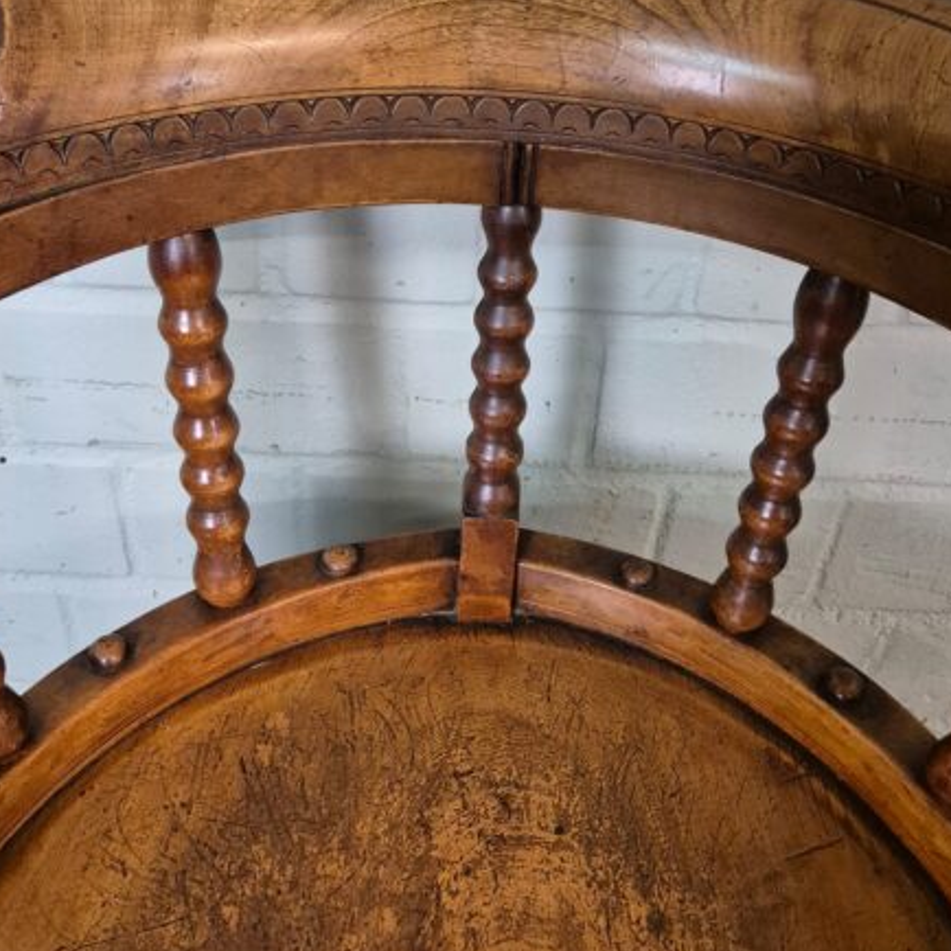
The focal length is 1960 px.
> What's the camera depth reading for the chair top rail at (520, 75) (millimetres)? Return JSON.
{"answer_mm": 719}
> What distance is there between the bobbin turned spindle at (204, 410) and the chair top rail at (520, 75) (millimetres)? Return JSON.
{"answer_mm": 190}
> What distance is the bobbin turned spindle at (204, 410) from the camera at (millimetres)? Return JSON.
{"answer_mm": 788}
